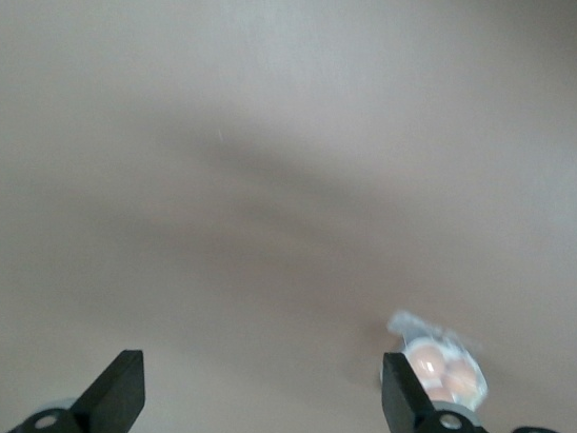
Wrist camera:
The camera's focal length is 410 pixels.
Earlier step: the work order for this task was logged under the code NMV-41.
distance from camera to the surface at (498, 384)? Answer: 22.5 inches
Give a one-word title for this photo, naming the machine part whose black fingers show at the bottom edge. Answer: Gripper
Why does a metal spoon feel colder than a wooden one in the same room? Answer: Metal conducts heat away from your hand faster than wood does.
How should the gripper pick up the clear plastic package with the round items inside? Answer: Gently, with a light grip.
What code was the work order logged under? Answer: It was logged under NMV-41.
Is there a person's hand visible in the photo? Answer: No, there is no person's hand in view.
Work out how far the point at pixel (443, 369) is from the camera's viewpoint. Answer: 19.5 inches
